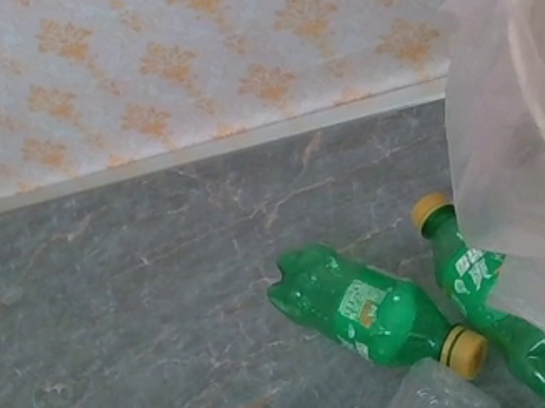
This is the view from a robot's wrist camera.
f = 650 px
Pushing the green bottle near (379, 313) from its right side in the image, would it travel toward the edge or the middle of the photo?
the middle
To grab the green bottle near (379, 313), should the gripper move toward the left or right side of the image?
right
